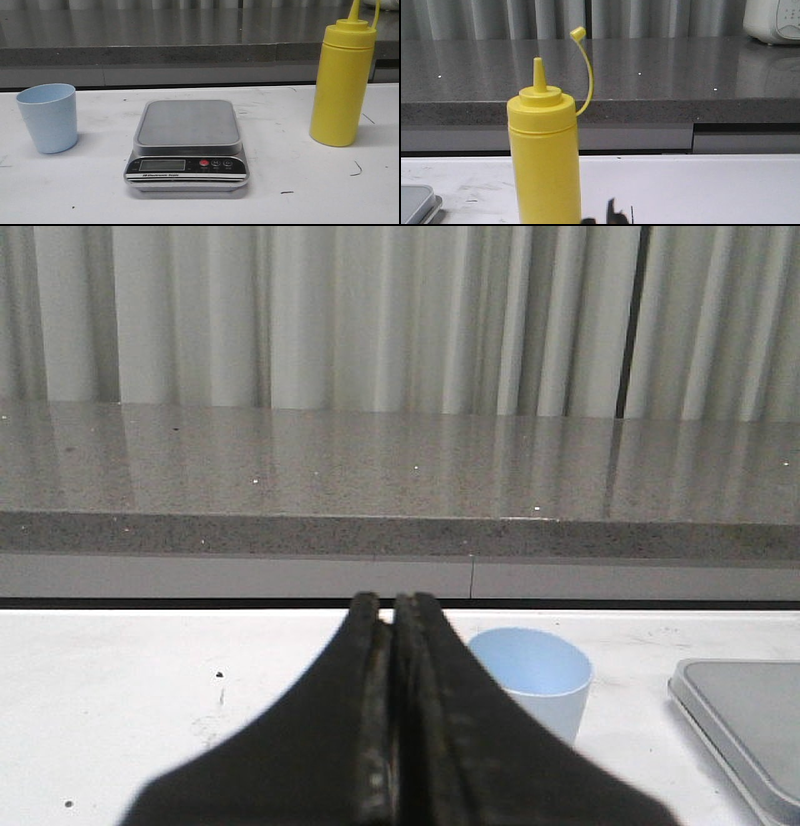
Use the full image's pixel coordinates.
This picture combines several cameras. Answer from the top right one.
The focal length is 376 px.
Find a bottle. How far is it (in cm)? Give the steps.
Pixel: (544, 186)
Edges: (510, 151), (577, 157)
Apparent size = √((577 - 510)² + (157 - 151)²) = 67 px
True size ≈ 6.1 cm
Depth = focal length × true size / apparent size = 376 × 6.1 / 67 = 34.2 cm
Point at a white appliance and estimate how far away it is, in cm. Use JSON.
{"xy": [795, 5], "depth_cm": 82.7}
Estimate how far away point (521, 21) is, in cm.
114.4
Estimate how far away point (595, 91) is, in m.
0.616
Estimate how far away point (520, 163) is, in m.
0.335
